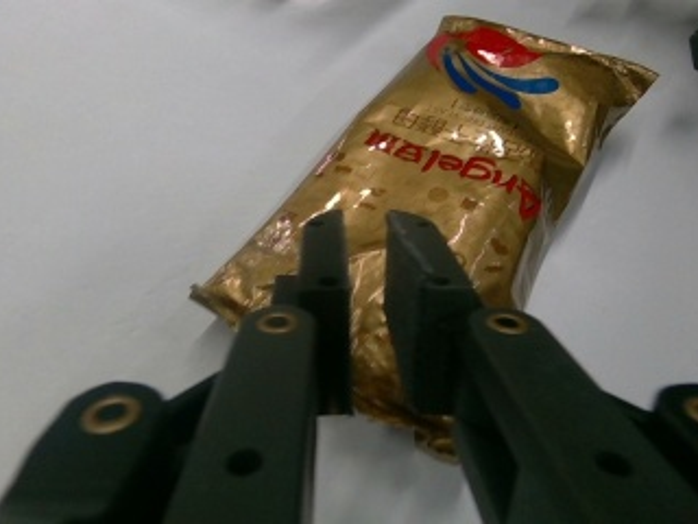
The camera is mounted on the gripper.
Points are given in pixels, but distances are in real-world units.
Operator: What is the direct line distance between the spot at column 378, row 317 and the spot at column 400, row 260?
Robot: approximately 24 millimeters
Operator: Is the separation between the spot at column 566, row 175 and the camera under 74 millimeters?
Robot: no
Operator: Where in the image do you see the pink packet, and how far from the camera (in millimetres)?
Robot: I don't see the pink packet anywhere in the frame.
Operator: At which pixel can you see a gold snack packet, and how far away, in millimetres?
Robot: column 439, row 184, 155 millimeters
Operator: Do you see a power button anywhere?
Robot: no
